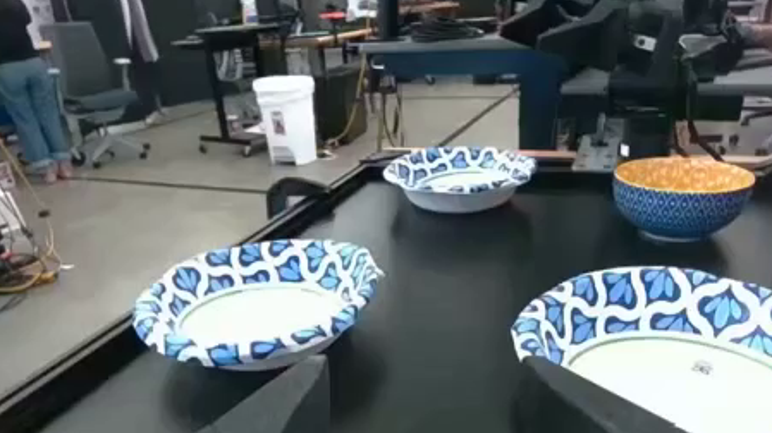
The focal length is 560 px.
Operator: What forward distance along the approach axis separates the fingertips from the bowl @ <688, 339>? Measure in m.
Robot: around 0.229 m
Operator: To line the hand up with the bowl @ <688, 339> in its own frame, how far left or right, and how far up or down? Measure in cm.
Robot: 19.3 cm right, then 10.2 cm down
